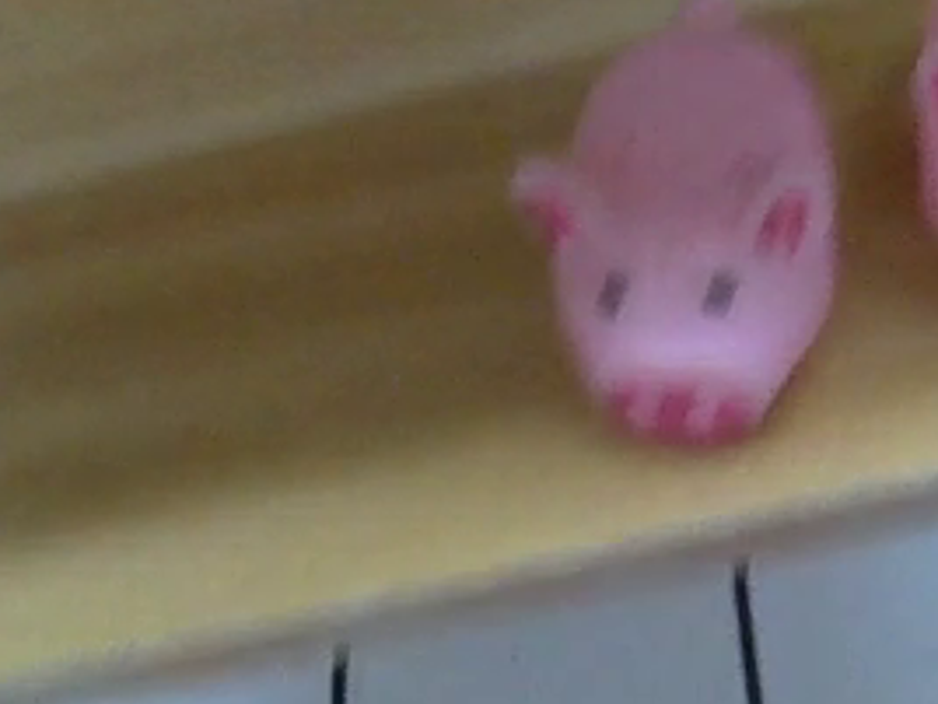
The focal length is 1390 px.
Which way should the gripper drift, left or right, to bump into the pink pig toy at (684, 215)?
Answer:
right
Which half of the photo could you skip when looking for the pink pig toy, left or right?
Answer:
left
